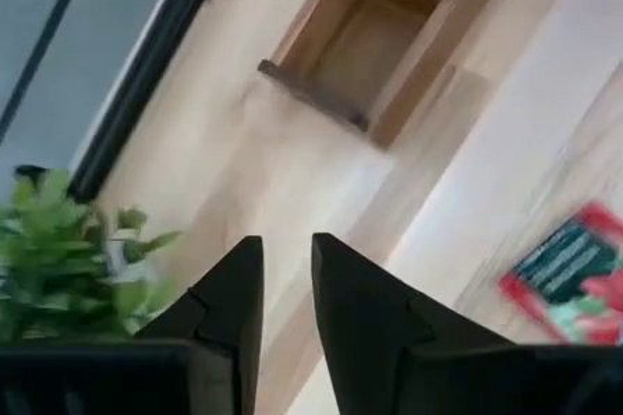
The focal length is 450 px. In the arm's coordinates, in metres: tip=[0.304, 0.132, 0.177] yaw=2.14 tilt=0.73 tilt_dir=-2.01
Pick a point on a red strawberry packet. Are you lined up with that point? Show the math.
Red strawberry packet: pixel (600, 286)
Spot straight below the gripper: (397, 278)
Offset right in the image ≈ 0.098 m
Offset up in the image ≈ -0.007 m
Image right, in the arm's axes = (cos(yaw), sin(yaw)) = (cos(2.14), sin(2.14)) = (-0.539, 0.842)
Image up, in the arm's axes = (-sin(yaw), cos(yaw)) = (-0.842, -0.539)
Move = offset right · image right + offset up · image up = 0.098 · (-0.539, 0.842) + (-0.007) · (-0.842, -0.539) = (-0.047, 0.086) m
Goal = tip + move = (0.304, 0.132) + (-0.047, 0.086) = (0.257, 0.218) m
Distance to move = √((-0.047)² + 0.086²) = 0.098 m
Lined up (within 0.02 m)? 0.098 ≥ 0.02, so no
